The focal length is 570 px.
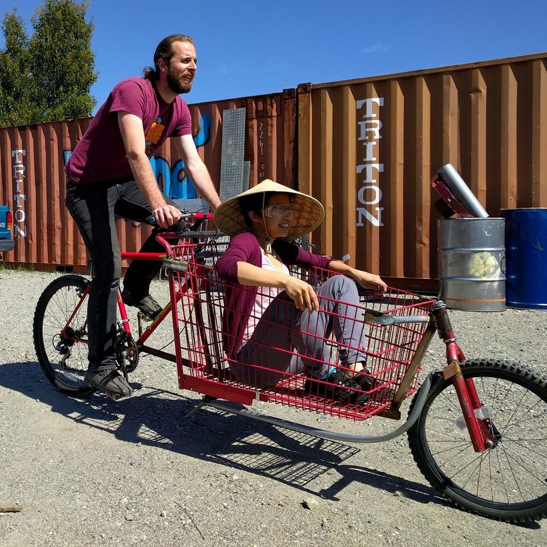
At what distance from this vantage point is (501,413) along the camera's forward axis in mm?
2797

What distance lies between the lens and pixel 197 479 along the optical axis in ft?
8.50

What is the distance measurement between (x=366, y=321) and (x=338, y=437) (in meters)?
0.56

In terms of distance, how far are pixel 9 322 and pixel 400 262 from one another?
484cm

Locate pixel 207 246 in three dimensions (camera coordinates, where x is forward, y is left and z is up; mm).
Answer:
(3203, 373, 152)

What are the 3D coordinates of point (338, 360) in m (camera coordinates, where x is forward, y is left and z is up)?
(2.44, -0.28, -0.37)

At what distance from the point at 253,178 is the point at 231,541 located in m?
7.35

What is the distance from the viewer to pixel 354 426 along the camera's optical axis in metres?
3.29

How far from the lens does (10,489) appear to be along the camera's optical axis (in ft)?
8.20

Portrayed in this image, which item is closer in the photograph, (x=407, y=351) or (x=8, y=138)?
(x=407, y=351)

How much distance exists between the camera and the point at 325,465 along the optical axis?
2791 mm

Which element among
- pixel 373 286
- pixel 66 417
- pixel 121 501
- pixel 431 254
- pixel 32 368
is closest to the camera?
pixel 121 501

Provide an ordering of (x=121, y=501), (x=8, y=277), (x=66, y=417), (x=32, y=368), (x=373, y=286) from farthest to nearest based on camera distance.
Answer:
1. (x=8, y=277)
2. (x=32, y=368)
3. (x=66, y=417)
4. (x=373, y=286)
5. (x=121, y=501)

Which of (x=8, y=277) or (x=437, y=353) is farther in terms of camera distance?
(x=8, y=277)

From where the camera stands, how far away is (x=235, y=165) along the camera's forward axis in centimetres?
909

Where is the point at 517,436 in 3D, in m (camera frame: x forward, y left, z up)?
(2.98, -1.28, -0.85)

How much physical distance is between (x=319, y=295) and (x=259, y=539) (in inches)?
38.8

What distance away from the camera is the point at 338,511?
7.62ft

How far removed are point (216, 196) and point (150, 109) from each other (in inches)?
25.2

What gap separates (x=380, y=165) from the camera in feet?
25.7

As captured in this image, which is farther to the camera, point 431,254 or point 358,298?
point 431,254

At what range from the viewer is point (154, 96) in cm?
326

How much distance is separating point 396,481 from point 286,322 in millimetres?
908
